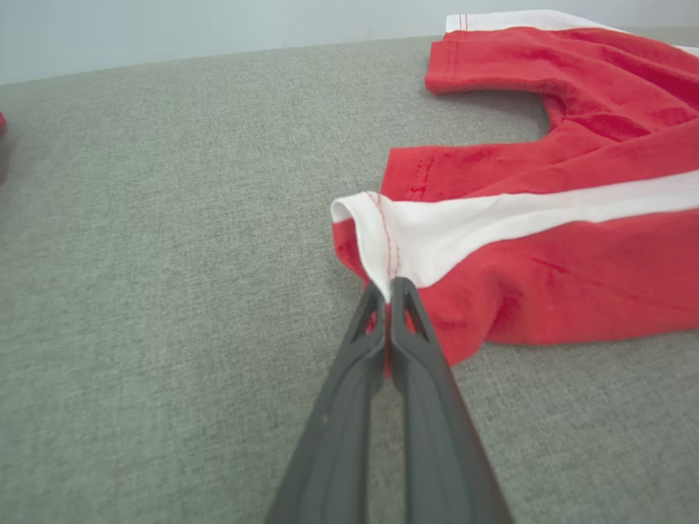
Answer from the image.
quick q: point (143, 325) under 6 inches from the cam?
yes

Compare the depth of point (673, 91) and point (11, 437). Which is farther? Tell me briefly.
point (673, 91)

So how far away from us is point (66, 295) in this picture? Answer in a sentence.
Its depth is about 5.2 inches.

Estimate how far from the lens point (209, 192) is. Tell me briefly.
About 6.3 inches.

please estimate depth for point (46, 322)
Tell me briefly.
Roughly 5.0 inches.

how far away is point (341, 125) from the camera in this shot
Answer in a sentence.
It's 7.4 inches away.

